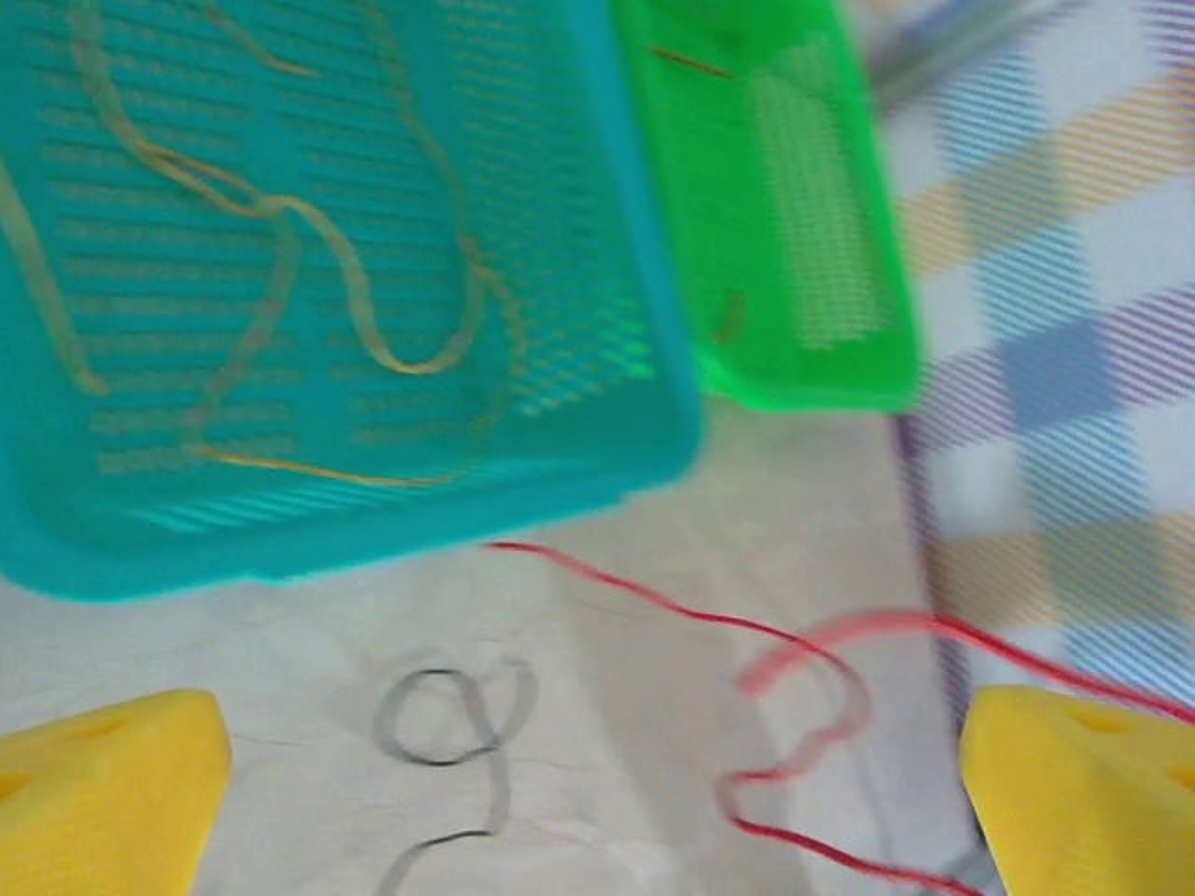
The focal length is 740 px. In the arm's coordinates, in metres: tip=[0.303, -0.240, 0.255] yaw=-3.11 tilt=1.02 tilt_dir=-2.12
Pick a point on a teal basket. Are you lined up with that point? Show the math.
Teal basket: pixel (325, 409)
Spot straight below the gripper: (149, 719)
Error right in the picture ≈ 0.046 m
Error up in the picture ≈ 0.128 m
Picture right, in the arm's axes = (cos(yaw), sin(yaw)) = (cos(-3.11), sin(-3.11)) = (-1.000, -0.032)
Picture up, in the arm's axes = (-sin(yaw), cos(yaw)) = (0.032, -1.000)
Move = error right × picture right + error up × picture up = 0.046 × (-1.000, -0.032) + 0.128 × (0.032, -1.000) = (-0.042, -0.129) m
Target = tip + move = (0.303, -0.240) + (-0.042, -0.129) = (0.261, -0.369) m
Length of the move = √((-0.042)² + (-0.129)²) = 0.136 m
Lined up (within 0.02 m)? 0.136 ≥ 0.02, so no
